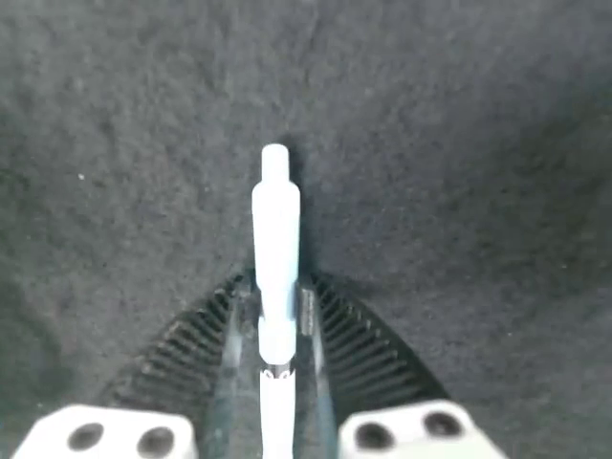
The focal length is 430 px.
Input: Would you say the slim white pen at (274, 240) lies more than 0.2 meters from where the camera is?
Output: no
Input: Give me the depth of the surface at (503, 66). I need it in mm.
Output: 86 millimeters
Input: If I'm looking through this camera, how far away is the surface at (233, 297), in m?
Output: 0.11 meters
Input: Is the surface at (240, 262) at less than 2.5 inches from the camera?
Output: no
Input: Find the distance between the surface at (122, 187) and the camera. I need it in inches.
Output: 4 inches
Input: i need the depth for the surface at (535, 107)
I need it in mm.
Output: 90 millimeters
